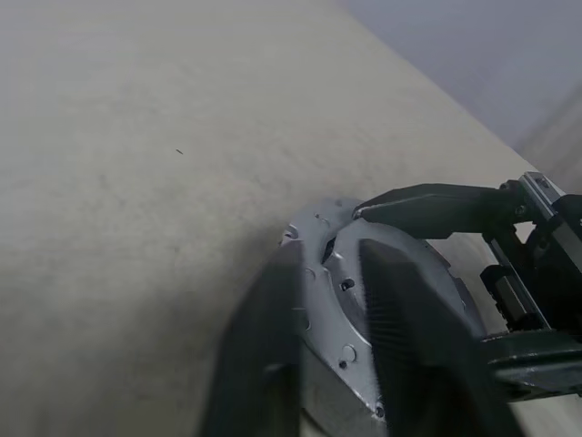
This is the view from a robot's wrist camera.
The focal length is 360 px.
Between pixel (150, 64) and pixel (60, 147), the greater distance from the camera belongs to pixel (150, 64).
As the crow flies, pixel (150, 64) to pixel (242, 188) is 10.6 cm.
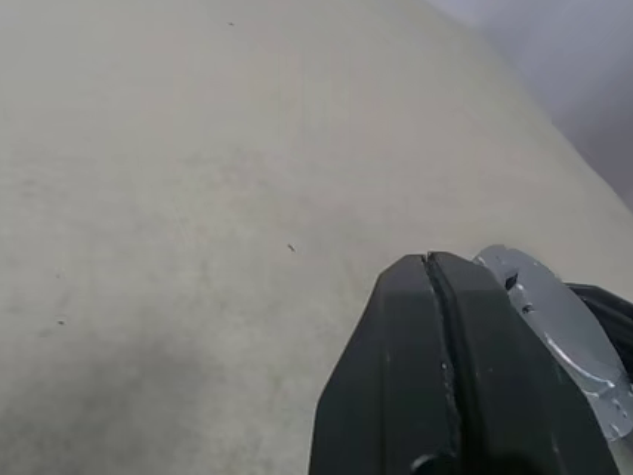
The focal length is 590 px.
Between pixel (317, 119) and pixel (167, 201), the greater distance from the camera belongs to pixel (317, 119).
As the crow flies, pixel (317, 119) to pixel (89, 304) is 17.9 cm.
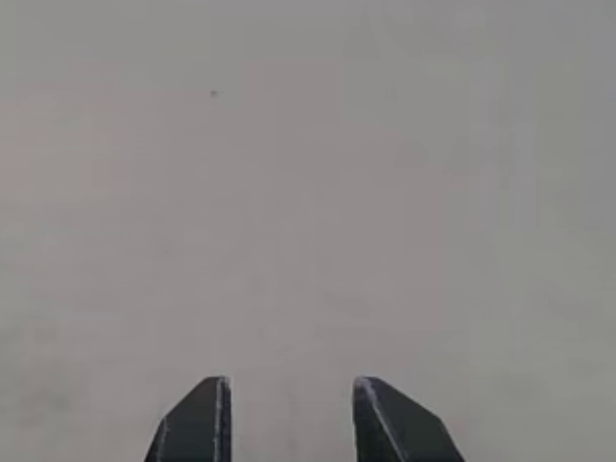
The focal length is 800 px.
Between pixel (201, 400) and pixel (27, 420), the greater distance from the camera belongs to pixel (27, 420).
As the crow flies, pixel (183, 434) to pixel (27, 420) is 11.1 cm.
